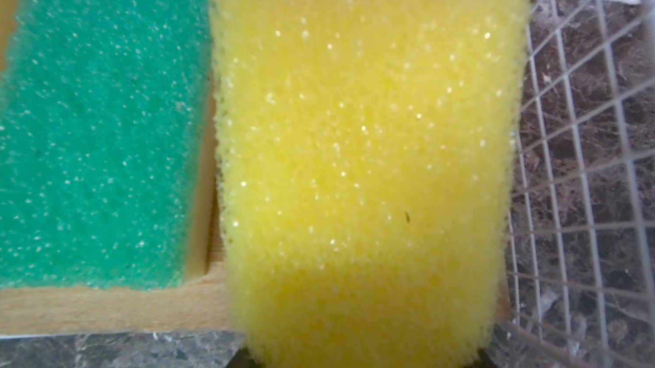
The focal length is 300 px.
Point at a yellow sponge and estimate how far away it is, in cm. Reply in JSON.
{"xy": [367, 66], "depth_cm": 6.0}
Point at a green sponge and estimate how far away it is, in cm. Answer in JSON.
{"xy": [82, 208], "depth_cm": 9.4}
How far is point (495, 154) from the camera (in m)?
0.063
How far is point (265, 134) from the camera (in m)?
0.062
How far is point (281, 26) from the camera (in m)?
0.061
